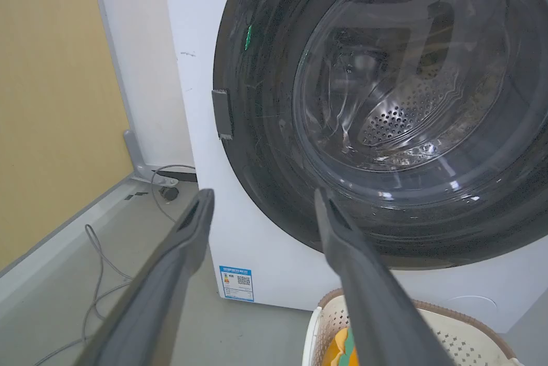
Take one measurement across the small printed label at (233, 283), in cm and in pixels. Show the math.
True size ≈ 7.0 cm
Opposite edges: (222, 285), (252, 282)
Size in the image = √((252 - 222)² + (285 - 282)²) = 30 px
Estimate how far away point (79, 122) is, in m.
0.80
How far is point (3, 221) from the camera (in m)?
0.62
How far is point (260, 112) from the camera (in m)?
0.33
